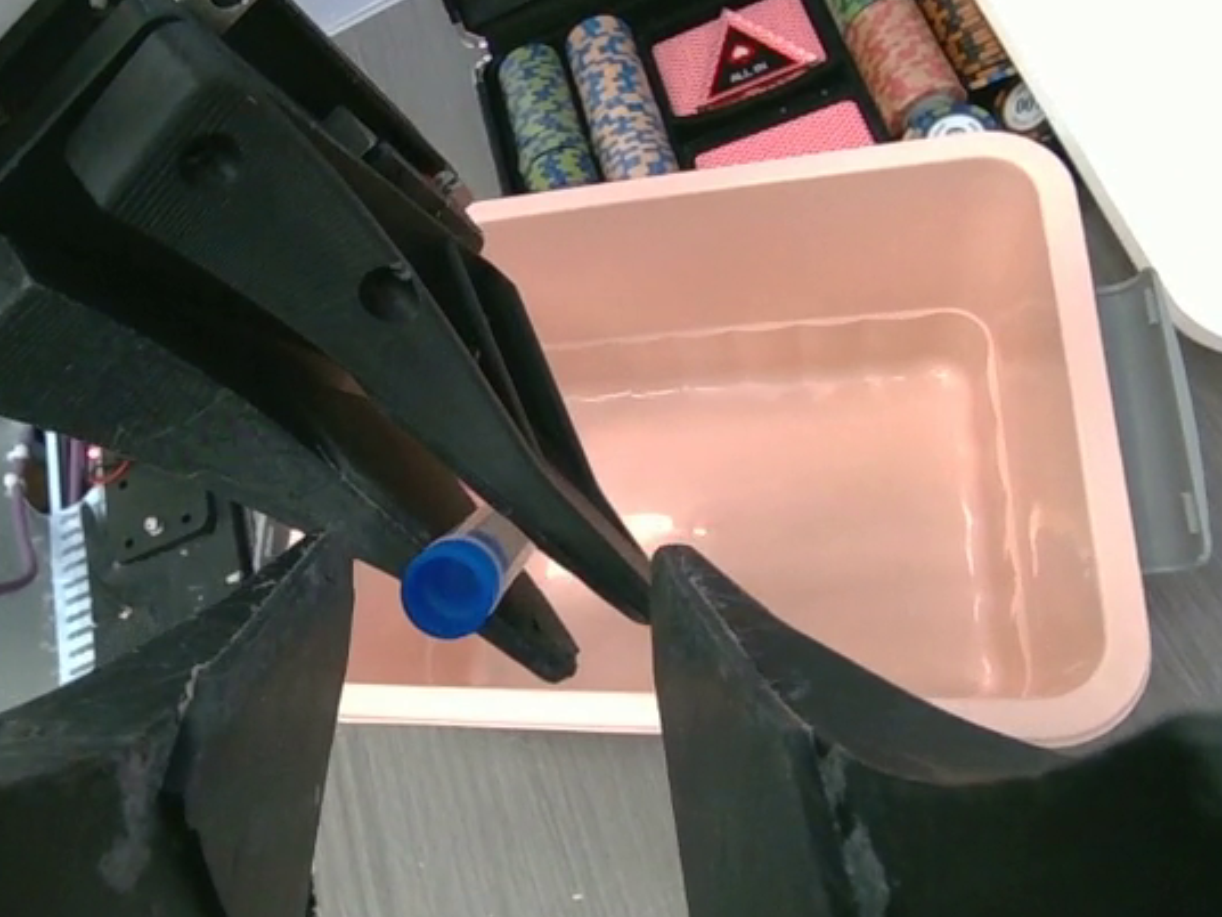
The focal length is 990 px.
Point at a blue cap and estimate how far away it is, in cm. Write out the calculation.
Location: (450, 585)
Opposite edges: (402, 588), (500, 588)
Size in pixels = 500 - 402 = 98 px
Real size ≈ 1.4 cm
Distance = focal length × real size / size in pixels = 990 × 1.4 / 98 = 14.1 cm
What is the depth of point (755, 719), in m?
0.082
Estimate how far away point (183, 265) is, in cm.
14.3
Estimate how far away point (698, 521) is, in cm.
48.5
